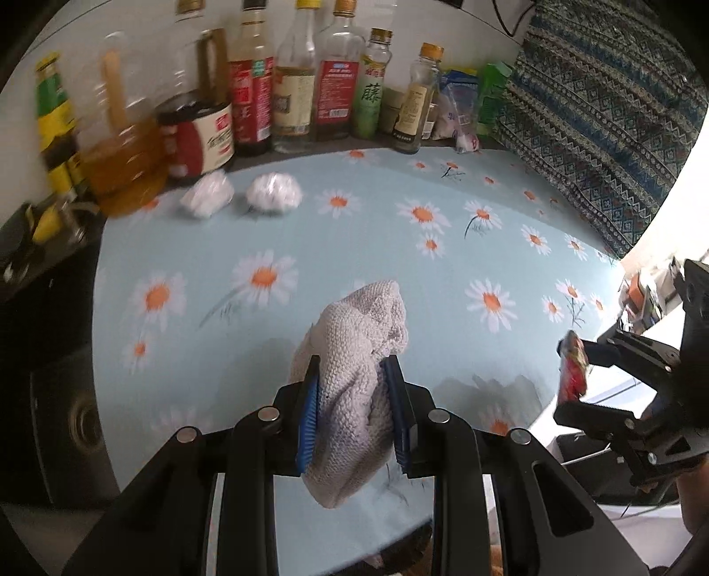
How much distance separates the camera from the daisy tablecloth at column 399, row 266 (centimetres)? approximately 26.4 cm
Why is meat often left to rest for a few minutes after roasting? Resting helps the meat keep more of its juices when it is cut.
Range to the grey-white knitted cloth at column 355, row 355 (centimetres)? approximately 10.6 cm
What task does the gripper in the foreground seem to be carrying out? Picking up or moving a cloth
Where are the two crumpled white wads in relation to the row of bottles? They are on the flowered surface, just in front of the bottles.
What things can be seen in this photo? There are bottles and jars, two crumpled white wads, a daisy-patterned covering, a knitted cloth, a patterned fabric and two black grippers.
